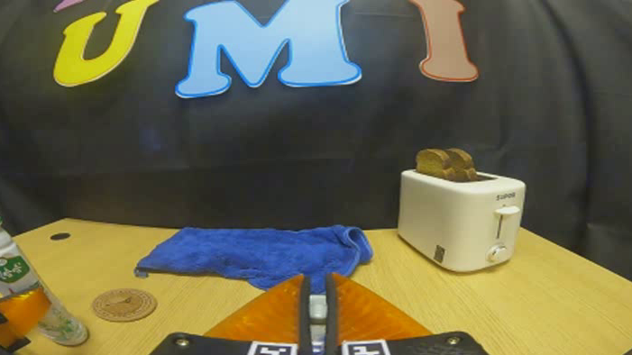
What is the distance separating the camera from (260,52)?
0.56m

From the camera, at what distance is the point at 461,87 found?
545 mm

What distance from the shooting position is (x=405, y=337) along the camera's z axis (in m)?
0.08

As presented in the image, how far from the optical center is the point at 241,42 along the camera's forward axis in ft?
1.82

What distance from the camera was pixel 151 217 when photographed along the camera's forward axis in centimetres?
66.9

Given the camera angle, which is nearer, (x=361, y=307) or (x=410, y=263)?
(x=361, y=307)

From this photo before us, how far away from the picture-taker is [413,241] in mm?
493

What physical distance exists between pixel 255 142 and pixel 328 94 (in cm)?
18.6

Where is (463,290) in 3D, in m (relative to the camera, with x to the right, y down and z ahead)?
(0.192, 0.158, 0.319)

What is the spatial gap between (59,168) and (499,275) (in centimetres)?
104.5

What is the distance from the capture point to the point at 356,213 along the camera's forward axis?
24.67 inches

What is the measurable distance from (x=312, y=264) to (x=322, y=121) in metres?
0.31

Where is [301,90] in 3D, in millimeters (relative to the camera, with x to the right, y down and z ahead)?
(-26, -197, 567)

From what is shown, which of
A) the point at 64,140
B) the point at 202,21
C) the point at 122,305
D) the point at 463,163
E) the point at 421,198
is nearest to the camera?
the point at 122,305

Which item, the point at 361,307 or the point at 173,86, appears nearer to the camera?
the point at 361,307

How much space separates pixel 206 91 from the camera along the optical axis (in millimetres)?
584

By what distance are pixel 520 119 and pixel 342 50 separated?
1.349 feet

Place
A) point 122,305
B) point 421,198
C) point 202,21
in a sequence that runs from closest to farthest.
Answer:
1. point 122,305
2. point 421,198
3. point 202,21

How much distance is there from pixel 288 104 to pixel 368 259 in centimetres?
36.5

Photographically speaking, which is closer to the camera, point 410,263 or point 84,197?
point 410,263

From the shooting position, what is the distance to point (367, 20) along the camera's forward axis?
1.729 feet

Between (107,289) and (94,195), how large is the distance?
0.47m

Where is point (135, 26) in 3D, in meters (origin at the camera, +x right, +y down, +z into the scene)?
(-0.443, -0.450, 0.561)
